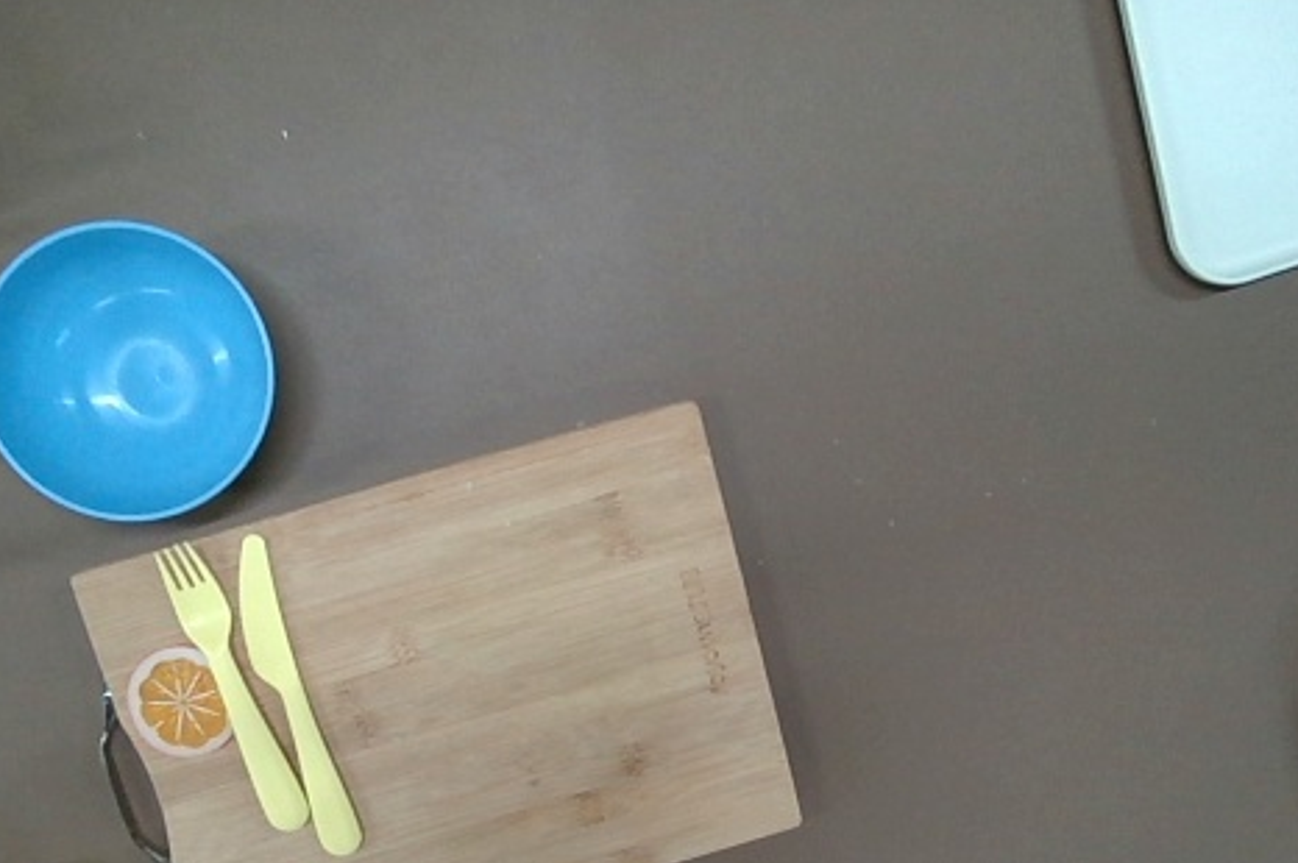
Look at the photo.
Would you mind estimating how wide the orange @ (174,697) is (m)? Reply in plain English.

The width across the orange @ (174,697) works out to 0.047 m.

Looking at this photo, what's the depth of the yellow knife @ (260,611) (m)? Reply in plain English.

Relative to the camera, the yellow knife @ (260,611) sits at a depth of 0.544 m.

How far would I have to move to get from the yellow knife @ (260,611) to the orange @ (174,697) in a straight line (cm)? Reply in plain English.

The straight-line distance between the yellow knife @ (260,611) and the orange @ (174,697) is 6.3 cm.

